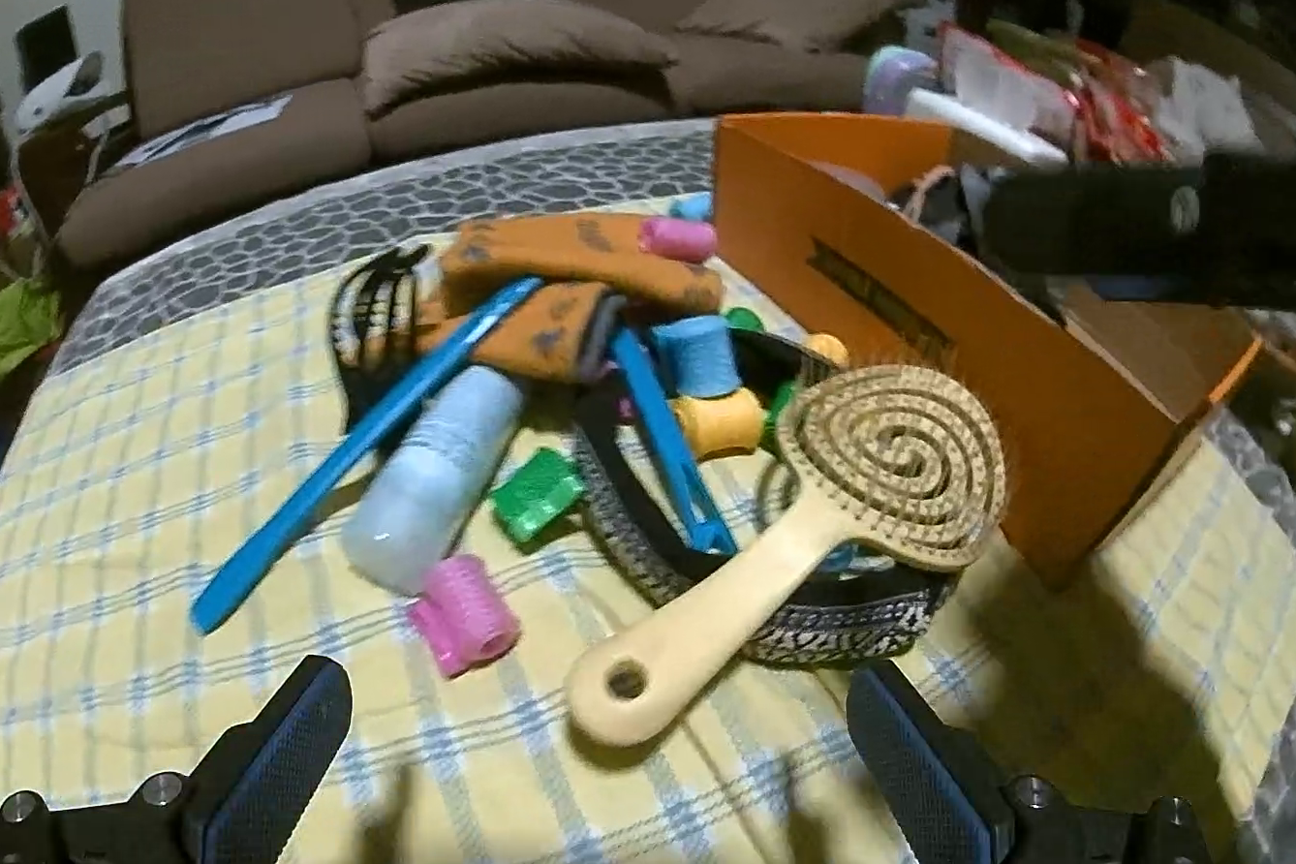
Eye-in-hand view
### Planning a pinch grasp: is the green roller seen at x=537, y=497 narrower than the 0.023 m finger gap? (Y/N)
N

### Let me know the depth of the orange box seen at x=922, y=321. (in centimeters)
21.7 cm

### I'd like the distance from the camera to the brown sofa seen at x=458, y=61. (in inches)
29.5 in

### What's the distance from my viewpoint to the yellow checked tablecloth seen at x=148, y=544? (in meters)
0.208 m

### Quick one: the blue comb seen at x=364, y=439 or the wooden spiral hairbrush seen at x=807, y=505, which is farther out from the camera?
The blue comb

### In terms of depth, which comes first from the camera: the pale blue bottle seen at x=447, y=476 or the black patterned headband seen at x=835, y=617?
The black patterned headband

